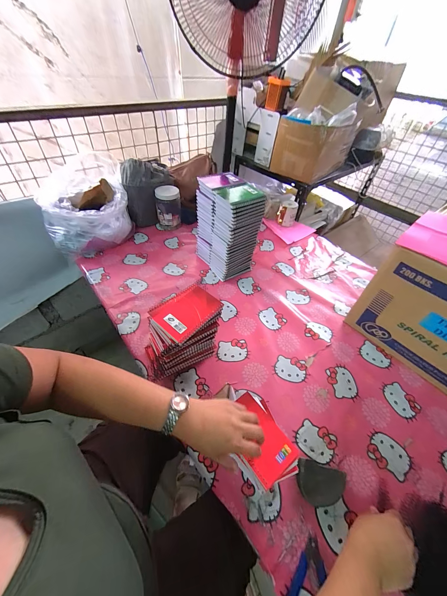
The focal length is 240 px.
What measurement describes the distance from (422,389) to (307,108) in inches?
43.04

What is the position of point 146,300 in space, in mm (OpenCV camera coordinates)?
(-246, 7, 751)

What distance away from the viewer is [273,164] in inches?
44.61

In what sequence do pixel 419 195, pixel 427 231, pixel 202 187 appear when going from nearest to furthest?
pixel 427 231 → pixel 202 187 → pixel 419 195

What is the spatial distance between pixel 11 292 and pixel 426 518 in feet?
4.406

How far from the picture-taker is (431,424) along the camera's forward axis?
53.9cm

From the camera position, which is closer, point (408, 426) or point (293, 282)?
point (408, 426)

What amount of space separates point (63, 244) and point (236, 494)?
89.3 centimetres

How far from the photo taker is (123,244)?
3.004 ft

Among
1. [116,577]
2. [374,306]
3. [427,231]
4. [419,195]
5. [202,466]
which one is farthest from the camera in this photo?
[419,195]

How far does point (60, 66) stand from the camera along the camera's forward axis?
127.1 centimetres

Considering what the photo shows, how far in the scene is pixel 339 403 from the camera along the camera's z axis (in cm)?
56.3

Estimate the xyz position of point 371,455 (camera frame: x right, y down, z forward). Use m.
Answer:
(0.310, 0.329, 0.493)

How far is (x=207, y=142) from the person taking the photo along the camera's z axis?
1174 mm

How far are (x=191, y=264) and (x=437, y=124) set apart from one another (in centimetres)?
150.8

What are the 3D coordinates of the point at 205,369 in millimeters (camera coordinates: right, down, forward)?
(-46, 183, 605)

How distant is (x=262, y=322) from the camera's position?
720mm

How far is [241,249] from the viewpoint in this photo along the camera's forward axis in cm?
78.6

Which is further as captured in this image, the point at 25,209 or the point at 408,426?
the point at 25,209

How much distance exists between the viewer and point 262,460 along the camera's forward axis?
1.287 feet

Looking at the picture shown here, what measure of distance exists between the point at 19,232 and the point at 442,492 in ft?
4.494

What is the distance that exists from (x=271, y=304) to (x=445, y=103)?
143.7 cm

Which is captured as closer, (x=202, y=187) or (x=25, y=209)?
(x=202, y=187)
